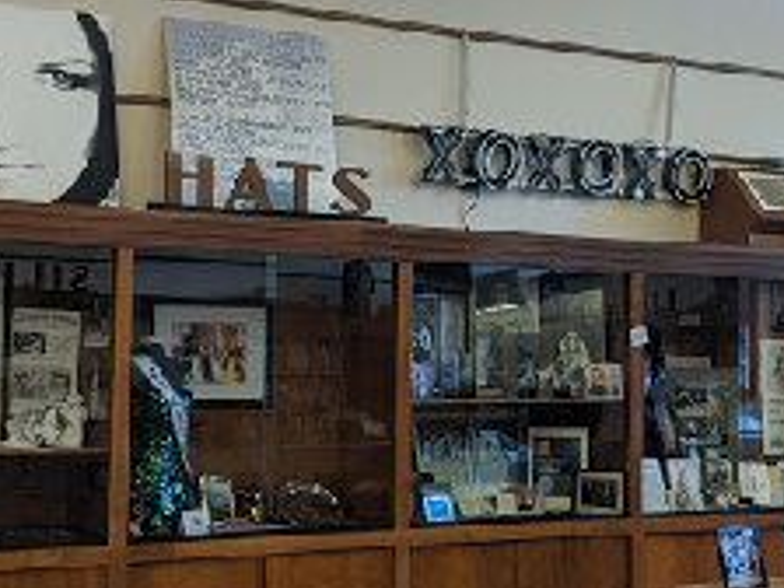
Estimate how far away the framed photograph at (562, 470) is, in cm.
709.8
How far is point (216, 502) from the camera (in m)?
6.332
